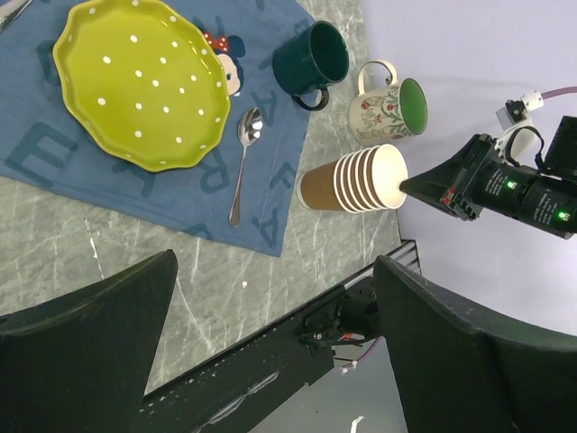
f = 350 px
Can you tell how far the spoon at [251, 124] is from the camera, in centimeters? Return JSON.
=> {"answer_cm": 49.3}
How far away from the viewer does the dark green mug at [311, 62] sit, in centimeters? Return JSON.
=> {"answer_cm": 49.2}
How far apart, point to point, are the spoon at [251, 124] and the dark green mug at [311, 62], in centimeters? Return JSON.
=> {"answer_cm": 12.1}
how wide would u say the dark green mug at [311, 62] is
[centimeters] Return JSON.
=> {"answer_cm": 11.6}
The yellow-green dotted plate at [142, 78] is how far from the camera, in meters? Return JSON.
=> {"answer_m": 0.401}
